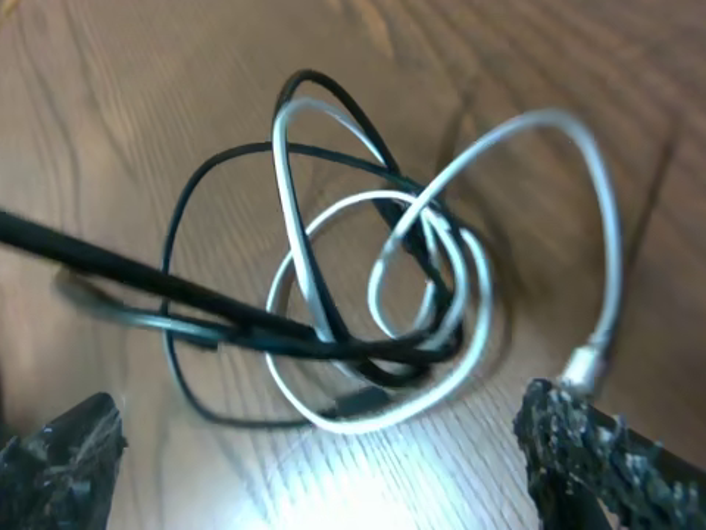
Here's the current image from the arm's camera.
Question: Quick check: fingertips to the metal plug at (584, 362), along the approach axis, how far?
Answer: around 7.0cm

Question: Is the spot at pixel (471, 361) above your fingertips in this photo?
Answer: yes

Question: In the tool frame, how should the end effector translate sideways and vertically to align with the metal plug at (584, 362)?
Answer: 10.0cm right; 3.3cm down

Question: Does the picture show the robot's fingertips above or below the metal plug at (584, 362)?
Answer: below

